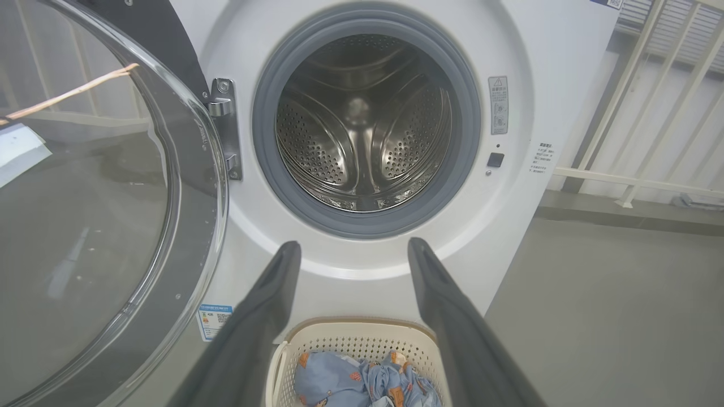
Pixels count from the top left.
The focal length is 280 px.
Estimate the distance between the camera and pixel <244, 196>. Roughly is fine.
Depth: 43 centimeters.
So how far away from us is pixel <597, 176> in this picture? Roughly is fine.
It's 130 centimeters away.
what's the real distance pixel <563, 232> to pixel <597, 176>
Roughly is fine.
The distance is about 36 centimeters.
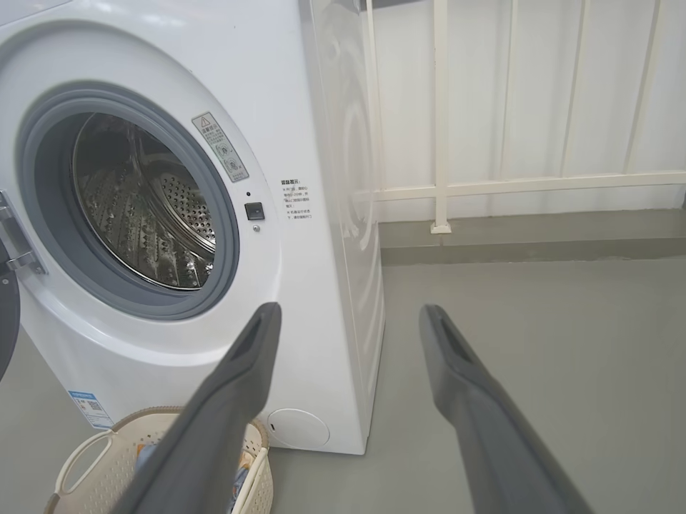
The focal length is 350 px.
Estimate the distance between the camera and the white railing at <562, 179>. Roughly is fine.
Depth: 112 centimeters.
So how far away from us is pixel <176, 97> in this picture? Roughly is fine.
It's 38 centimeters away.
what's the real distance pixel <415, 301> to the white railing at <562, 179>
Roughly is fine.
The distance is about 63 centimeters.
